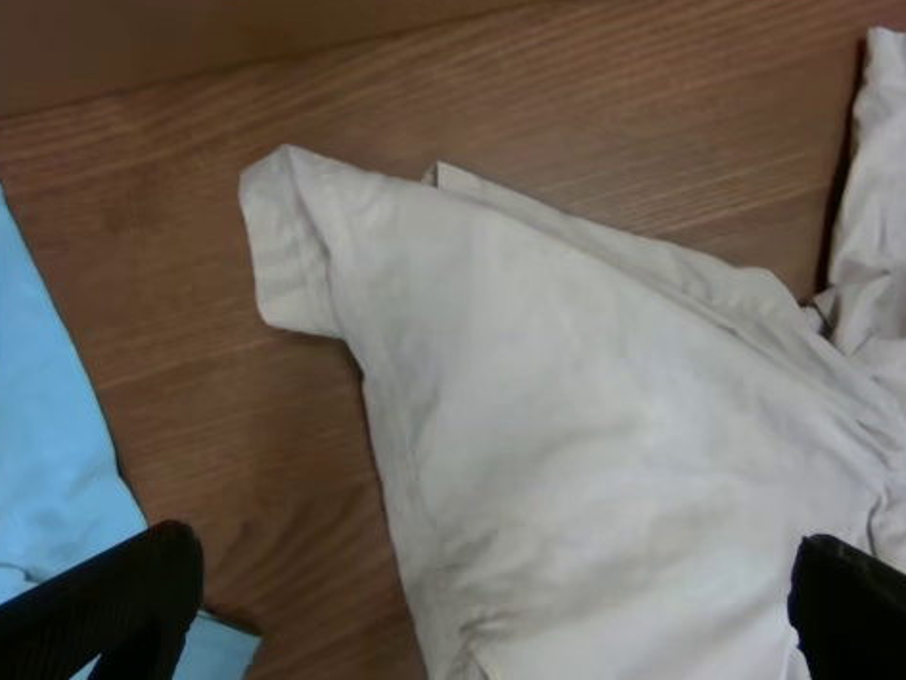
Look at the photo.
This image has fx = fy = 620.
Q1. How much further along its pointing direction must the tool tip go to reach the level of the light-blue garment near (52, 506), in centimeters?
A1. Approximately 18.0 centimeters.

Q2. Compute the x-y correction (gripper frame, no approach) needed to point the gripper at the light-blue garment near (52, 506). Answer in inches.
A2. Left by 9.3 inches, then down by 5.9 inches.

